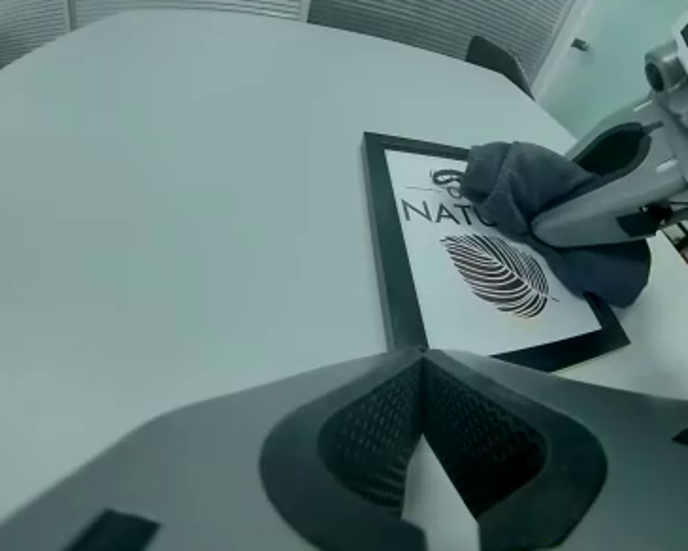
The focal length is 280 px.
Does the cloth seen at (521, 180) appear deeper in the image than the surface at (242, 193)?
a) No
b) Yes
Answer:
a) No
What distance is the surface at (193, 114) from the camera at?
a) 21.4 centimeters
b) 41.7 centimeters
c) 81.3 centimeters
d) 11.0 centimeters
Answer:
a) 21.4 centimeters
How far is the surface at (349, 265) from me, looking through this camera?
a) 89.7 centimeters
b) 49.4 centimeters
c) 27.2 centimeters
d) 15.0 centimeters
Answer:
d) 15.0 centimeters
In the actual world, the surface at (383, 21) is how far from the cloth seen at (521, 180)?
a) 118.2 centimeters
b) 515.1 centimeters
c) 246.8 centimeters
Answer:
a) 118.2 centimeters
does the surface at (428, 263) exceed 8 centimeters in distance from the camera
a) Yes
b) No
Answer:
a) Yes
